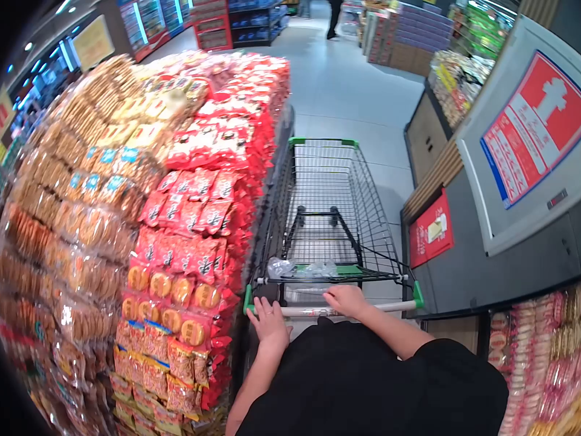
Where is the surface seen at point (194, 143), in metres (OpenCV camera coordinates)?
(-0.284, -0.213, 0.580)

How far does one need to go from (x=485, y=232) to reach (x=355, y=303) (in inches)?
24.01

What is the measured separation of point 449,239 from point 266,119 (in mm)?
1036

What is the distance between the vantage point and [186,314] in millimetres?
416

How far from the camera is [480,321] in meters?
0.69

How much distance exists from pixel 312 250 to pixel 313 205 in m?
0.35

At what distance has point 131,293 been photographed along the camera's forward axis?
425 millimetres

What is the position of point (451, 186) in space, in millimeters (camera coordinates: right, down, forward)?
(823, -165, 921)

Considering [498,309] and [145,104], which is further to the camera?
[498,309]

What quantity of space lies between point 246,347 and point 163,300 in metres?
0.45

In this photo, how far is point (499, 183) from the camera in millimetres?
543

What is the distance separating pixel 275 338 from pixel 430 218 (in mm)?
1187

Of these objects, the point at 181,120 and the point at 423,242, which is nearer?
the point at 181,120

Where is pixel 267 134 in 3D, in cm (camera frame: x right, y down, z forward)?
(-8.7, -29.5, 75.1)

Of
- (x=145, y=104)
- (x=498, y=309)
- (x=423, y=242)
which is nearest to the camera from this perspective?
(x=145, y=104)

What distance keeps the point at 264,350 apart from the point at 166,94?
78.6 cm

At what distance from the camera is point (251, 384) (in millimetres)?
398

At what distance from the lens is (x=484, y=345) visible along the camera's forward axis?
0.60 metres

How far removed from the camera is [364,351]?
0.48 m

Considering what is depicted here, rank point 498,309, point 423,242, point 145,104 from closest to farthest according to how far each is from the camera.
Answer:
point 145,104
point 498,309
point 423,242

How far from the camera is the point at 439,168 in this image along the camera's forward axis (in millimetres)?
1047

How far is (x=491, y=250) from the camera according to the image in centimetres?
56.2
